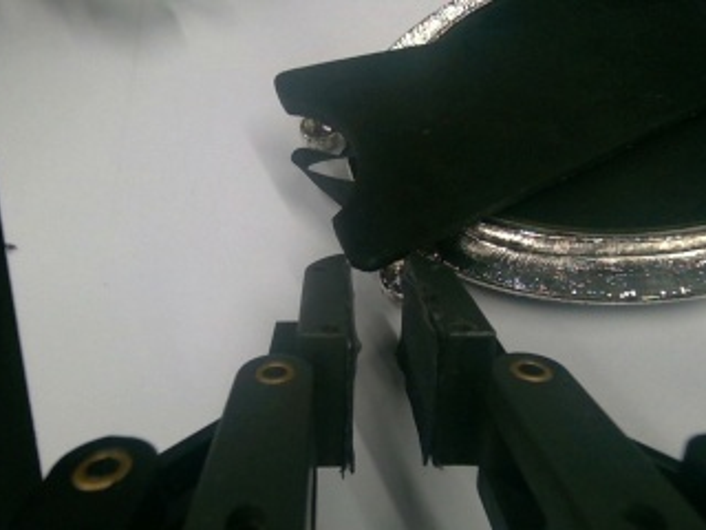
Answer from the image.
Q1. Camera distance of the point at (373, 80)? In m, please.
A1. ~0.131 m

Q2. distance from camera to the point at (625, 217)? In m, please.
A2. ~0.100 m

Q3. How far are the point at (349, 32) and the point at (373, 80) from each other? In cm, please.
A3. ~5.6 cm

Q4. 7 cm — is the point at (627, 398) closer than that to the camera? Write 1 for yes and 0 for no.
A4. 0

